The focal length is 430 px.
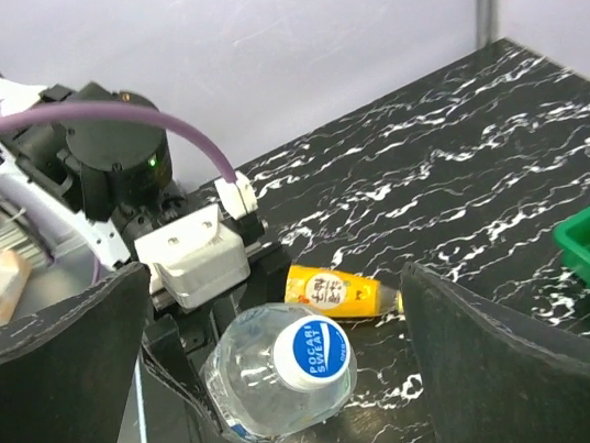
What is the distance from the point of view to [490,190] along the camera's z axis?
2.157 ft

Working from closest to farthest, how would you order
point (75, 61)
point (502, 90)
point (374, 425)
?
point (374, 425), point (75, 61), point (502, 90)

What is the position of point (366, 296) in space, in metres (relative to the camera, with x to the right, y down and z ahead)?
(0.090, 0.095, 0.549)

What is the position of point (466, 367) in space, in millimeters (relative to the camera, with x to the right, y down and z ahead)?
(39, 33, 98)

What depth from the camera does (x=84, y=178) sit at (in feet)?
0.815

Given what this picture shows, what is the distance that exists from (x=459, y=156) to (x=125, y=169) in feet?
2.007

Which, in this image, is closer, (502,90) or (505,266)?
(505,266)

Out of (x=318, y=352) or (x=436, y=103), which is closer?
(x=318, y=352)

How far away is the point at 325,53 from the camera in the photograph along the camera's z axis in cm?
83.0

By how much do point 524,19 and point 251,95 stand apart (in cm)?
54.2

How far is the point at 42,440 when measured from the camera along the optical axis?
0.080m

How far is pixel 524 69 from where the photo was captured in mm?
811

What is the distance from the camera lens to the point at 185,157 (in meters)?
0.883

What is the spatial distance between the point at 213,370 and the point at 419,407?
1.177 feet

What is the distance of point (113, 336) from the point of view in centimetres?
11.4

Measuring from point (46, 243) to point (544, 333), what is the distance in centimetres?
97.3

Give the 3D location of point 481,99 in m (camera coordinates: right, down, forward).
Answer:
(0.342, -0.223, 0.792)

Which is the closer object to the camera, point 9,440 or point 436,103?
point 9,440

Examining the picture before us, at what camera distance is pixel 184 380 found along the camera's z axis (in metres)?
0.284

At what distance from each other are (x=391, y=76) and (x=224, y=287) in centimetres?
78.8

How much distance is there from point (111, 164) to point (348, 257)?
0.465 m

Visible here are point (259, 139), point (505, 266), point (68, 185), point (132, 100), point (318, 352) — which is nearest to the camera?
point (318, 352)

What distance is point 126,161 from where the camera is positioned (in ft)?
0.779
